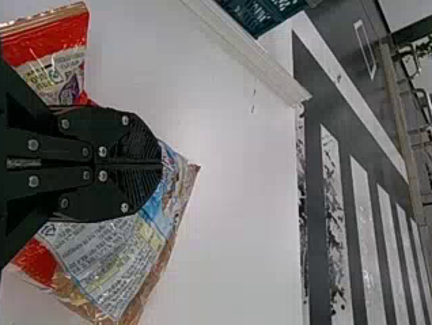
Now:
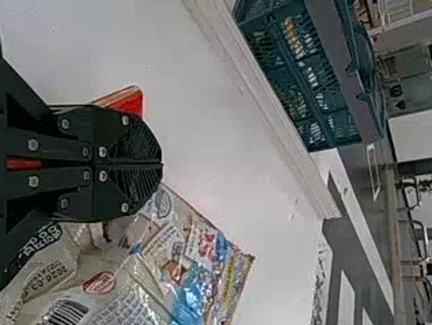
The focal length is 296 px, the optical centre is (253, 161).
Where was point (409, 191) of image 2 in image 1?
[407, 60]
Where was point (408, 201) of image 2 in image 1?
[407, 71]
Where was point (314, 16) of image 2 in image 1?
out of view
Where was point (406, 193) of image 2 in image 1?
[405, 63]
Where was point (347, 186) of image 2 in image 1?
[339, 73]
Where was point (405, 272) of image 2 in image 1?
[413, 141]
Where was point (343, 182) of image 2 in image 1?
[334, 70]
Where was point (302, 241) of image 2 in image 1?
[271, 132]
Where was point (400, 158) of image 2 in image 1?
[392, 27]
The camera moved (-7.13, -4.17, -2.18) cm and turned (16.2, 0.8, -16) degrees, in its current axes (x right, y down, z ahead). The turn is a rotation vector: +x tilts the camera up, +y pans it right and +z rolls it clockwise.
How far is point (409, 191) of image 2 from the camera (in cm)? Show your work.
In image 1: (407, 60)
Lens distortion: small
With the camera's turn undone = (407, 60) rotated by (-16.2, -0.8, 16) degrees = (406, 190)
Disparity in x = 406 - 409 = -3 px, too small to triangulate
Estimated depth: about 875.7 cm
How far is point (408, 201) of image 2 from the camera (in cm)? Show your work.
In image 1: (407, 71)
Lens distortion: small
With the camera's turn undone = (407, 71) rotated by (-16.2, -0.8, 16) degrees = (405, 200)
Disparity in x = 405 - 408 = -3 px, too small to triangulate
Estimated depth: about 893.8 cm
